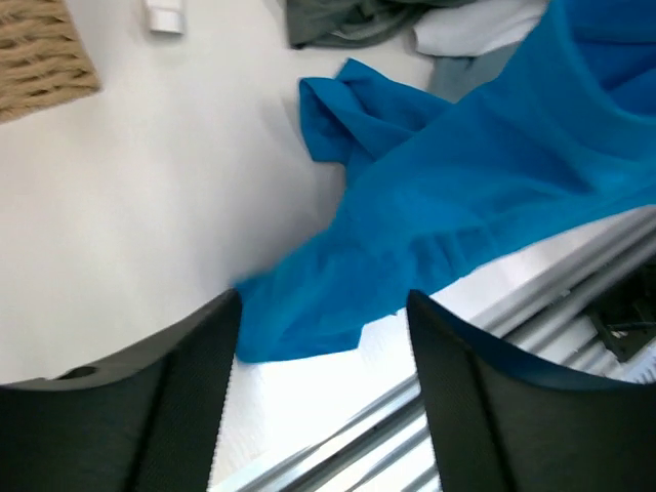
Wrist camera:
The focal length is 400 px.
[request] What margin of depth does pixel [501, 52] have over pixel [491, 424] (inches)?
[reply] 13.5
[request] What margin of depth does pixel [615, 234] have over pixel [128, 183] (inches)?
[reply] 6.0
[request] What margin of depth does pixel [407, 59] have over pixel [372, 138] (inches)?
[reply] 4.7
